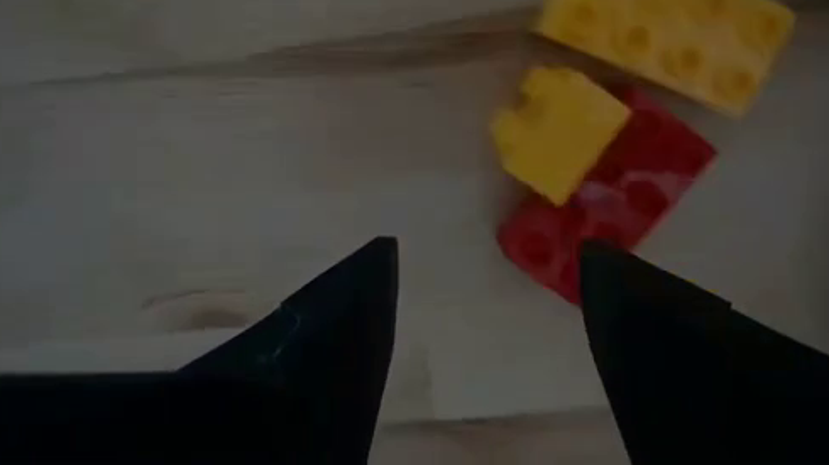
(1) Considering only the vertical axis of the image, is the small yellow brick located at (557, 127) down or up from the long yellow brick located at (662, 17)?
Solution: Down.
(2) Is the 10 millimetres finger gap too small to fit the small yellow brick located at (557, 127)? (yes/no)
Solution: Yes.
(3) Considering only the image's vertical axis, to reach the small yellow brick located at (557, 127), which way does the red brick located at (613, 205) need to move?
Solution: Up.
